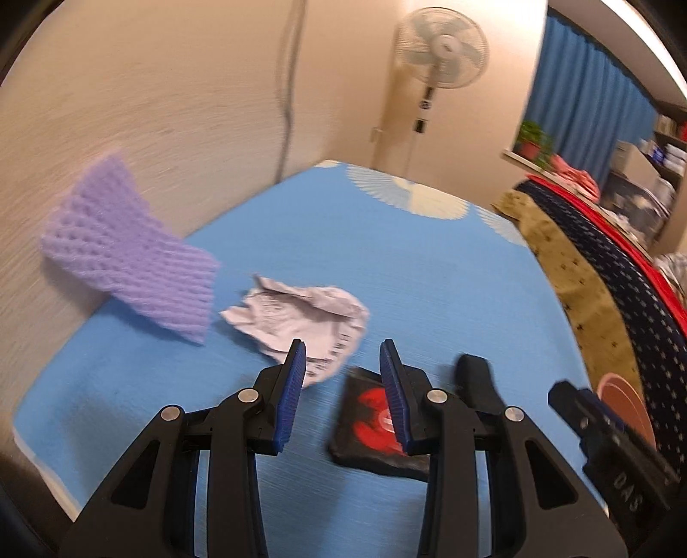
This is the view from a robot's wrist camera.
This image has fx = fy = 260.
Depth check: which is nearer the camera, the point at (x=277, y=334) or the point at (x=524, y=168)?
(A) the point at (x=277, y=334)
(B) the point at (x=524, y=168)
(A) the point at (x=277, y=334)
Quick one: the point at (x=292, y=441) nearer the lens than the point at (x=181, y=219)?
(A) Yes
(B) No
(A) Yes
Depth estimate for the point at (x=477, y=223), please.
(A) 189 centimetres
(B) 23 centimetres
(C) 93 centimetres
(D) 46 centimetres
(D) 46 centimetres
does the point at (x=157, y=409) sit further than 6.8 centimetres away from the lens
(A) Yes
(B) No
(A) Yes
Depth to the point at (x=259, y=405), please.
(A) 12 centimetres
(B) 7 centimetres
(C) 20 centimetres
(D) 33 centimetres
(B) 7 centimetres
Report the point-to-point distance between the point at (x=157, y=409) and the point at (x=524, y=168).
(A) 339 centimetres
(B) 102 centimetres
(C) 186 centimetres
(C) 186 centimetres
So how far is the point at (x=277, y=334) from the point at (x=181, y=219)?
(A) 66 centimetres
(B) 41 centimetres
(C) 25 centimetres
(D) 16 centimetres
(D) 16 centimetres
